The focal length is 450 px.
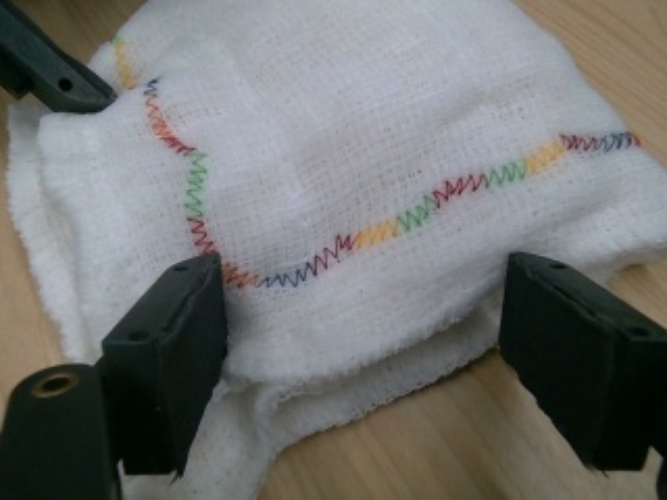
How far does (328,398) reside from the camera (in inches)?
3.63

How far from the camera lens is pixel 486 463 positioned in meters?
0.097

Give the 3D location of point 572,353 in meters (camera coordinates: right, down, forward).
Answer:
(0.036, 0.016, 0.069)

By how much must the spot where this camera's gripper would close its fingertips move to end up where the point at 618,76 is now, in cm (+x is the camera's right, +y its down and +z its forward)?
(8.8, -6.4, 3.9)

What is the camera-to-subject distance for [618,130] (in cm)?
10.1

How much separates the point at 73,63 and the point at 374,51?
78mm

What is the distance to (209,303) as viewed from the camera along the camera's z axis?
7.8 centimetres

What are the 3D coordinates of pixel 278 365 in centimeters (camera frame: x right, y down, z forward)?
(-1.0, 2.1, 8.4)

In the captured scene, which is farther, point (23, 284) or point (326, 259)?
point (23, 284)

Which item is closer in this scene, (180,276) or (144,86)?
(180,276)

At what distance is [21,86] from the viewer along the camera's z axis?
0.112 m

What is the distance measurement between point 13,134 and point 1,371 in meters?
0.068

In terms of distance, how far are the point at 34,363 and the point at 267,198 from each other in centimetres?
7.1

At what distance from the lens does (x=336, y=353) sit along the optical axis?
3.32 inches

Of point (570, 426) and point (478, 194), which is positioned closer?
point (570, 426)

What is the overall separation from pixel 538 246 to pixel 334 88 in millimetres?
56

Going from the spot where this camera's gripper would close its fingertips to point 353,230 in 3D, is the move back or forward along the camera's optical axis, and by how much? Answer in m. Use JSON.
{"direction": "back", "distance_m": 0.019}

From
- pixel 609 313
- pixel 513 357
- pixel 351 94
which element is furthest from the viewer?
pixel 351 94

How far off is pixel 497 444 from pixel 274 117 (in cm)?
8.6

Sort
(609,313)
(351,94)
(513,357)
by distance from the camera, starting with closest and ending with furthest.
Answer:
(609,313) → (513,357) → (351,94)

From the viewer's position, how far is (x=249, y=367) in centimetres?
8.4

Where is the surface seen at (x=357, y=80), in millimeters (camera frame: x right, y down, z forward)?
(6, -40, 108)

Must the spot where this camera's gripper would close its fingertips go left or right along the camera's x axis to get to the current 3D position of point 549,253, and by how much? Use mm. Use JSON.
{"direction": "right", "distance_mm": 37}

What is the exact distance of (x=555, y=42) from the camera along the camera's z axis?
10.6 centimetres

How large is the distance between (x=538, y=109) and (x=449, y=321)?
54 mm

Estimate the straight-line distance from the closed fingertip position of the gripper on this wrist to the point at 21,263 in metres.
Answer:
0.091

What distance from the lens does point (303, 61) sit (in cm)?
10.1
